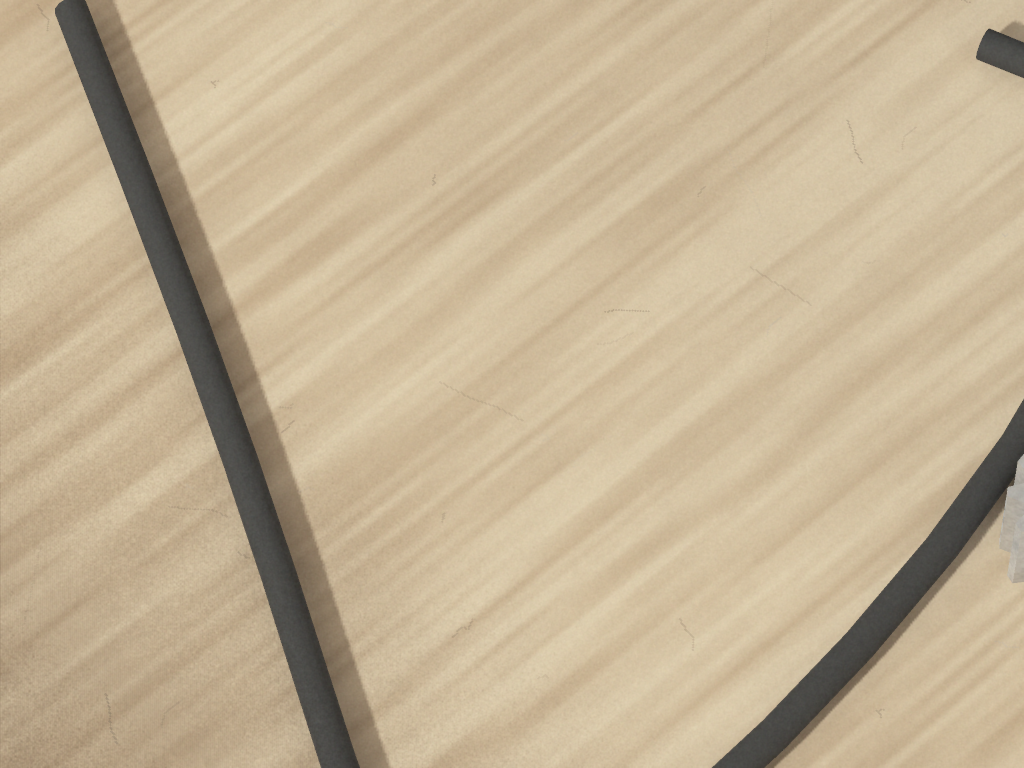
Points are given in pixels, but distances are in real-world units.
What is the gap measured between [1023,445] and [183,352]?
0.160 meters

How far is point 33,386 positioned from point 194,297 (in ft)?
0.115

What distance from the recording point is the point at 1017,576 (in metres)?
0.859

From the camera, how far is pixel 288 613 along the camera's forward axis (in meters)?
0.852

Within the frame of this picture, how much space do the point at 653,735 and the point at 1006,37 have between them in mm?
166

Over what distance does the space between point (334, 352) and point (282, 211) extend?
1.34 inches

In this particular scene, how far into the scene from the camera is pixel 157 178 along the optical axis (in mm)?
910

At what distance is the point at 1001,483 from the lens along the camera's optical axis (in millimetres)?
866

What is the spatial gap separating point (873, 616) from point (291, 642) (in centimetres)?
10.6

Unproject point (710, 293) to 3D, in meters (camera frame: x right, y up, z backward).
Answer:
(0.038, 0.017, -0.895)

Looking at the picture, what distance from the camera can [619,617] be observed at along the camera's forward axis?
85.9 centimetres

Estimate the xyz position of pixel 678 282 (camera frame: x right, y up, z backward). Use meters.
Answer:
(0.032, 0.020, -0.896)

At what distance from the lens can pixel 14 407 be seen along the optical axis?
883 mm

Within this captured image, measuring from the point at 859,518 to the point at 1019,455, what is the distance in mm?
32

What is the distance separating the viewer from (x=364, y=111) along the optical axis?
0.918 m

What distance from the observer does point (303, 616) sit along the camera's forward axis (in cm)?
85.2

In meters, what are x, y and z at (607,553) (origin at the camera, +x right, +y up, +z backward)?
(0.018, -0.031, -0.865)

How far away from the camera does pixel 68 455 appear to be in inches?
34.55
